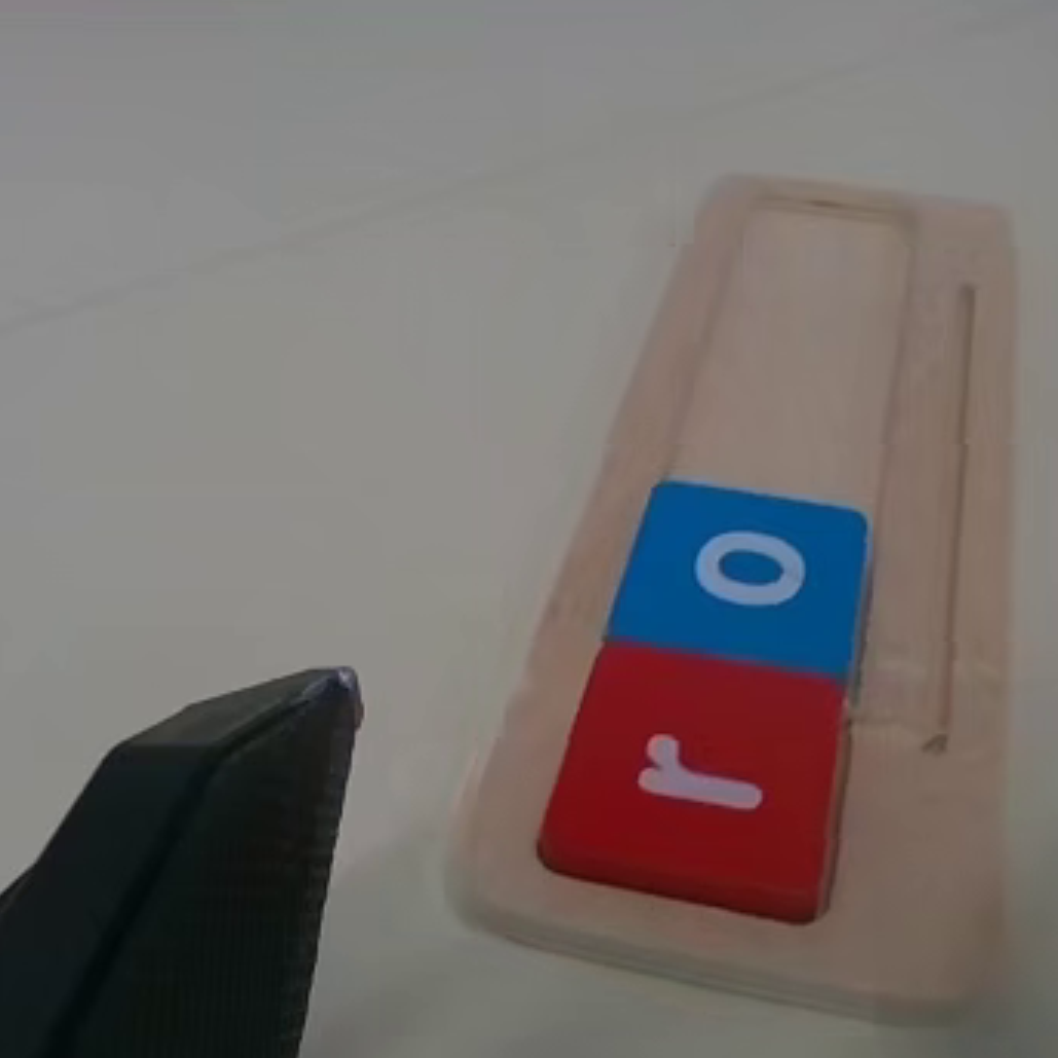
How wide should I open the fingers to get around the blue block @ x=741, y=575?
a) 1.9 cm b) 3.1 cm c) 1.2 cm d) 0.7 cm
b
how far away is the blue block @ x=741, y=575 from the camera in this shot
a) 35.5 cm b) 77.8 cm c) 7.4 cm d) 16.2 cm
d
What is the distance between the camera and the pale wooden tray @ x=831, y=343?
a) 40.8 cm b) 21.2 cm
b
